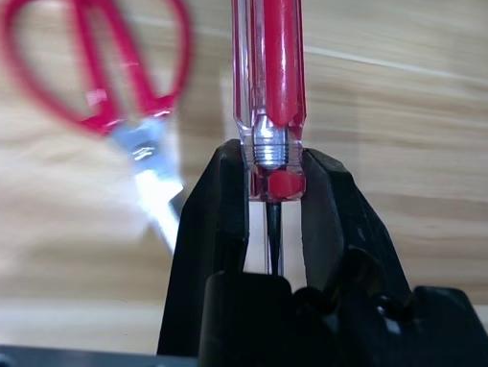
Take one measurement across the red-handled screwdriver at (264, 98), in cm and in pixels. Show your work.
Physical size ~ 2.3 cm
Opposite edges: (234, 99), (304, 98)
Apparent size = sqrt((304 - 234)**2 + (99 - 98)**2) = 70 px
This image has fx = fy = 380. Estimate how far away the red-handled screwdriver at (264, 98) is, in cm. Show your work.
Depth = focal length * physical size / apparent size = 380 * 2.3 / 70 = 12.5 cm
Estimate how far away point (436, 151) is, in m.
0.21
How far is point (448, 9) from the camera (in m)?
0.24
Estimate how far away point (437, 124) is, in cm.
21.4
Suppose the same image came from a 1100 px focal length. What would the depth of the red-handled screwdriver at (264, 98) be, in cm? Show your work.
Depth = focal length * physical size / apparent size = 1100 * 2.3 / 70 = 36.1 cm
